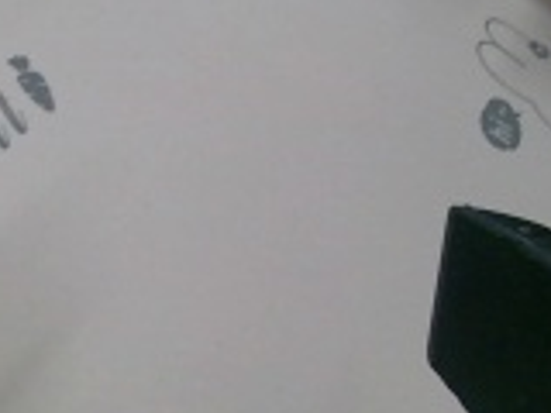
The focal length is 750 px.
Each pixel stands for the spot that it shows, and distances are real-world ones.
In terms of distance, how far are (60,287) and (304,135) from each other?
10.8 cm

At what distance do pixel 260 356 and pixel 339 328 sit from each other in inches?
1.17

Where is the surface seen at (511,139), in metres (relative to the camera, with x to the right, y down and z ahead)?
(0.088, -0.025, 0.316)

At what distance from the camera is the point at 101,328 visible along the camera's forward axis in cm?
17.3

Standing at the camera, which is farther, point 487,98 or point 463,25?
point 463,25

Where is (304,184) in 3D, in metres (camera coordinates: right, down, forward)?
(0.008, -0.007, 0.240)

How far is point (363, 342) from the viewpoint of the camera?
215 millimetres

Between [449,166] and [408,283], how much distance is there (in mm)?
62

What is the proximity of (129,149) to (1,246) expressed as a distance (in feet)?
0.171

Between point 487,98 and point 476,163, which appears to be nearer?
point 476,163

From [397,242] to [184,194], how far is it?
74 millimetres

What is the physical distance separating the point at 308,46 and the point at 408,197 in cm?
6.6

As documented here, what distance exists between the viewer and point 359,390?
205mm

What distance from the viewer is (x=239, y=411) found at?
0.593 ft

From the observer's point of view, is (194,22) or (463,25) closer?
(194,22)

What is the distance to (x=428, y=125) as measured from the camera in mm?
293

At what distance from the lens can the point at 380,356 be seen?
0.216 metres

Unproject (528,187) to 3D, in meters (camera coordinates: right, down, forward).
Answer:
(0.091, -0.006, 0.304)

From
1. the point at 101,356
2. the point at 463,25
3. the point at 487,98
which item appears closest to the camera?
the point at 101,356

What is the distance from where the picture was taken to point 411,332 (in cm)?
22.8

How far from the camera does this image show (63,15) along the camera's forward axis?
0.224m

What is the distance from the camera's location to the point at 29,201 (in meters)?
0.181

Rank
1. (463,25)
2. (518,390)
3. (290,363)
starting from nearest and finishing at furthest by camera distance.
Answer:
1. (518,390)
2. (290,363)
3. (463,25)
